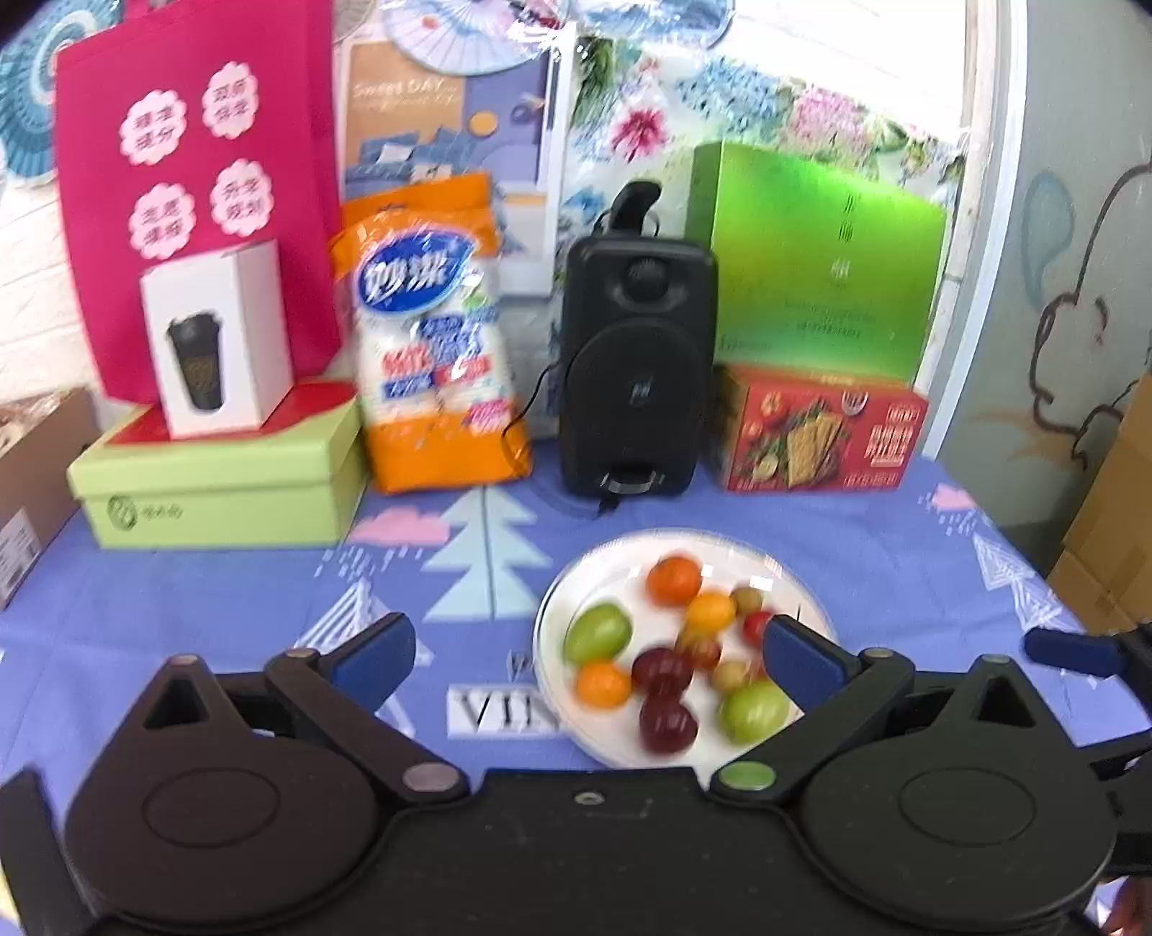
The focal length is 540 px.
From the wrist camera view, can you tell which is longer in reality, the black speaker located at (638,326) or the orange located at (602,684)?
The black speaker
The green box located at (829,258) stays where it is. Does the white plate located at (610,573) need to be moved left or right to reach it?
Right
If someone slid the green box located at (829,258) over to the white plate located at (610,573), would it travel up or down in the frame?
Down
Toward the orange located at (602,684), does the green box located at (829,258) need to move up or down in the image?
Down
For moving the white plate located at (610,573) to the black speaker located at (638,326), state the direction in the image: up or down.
Up
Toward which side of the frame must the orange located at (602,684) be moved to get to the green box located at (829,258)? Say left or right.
Right
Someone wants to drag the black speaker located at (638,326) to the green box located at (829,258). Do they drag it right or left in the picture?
Right
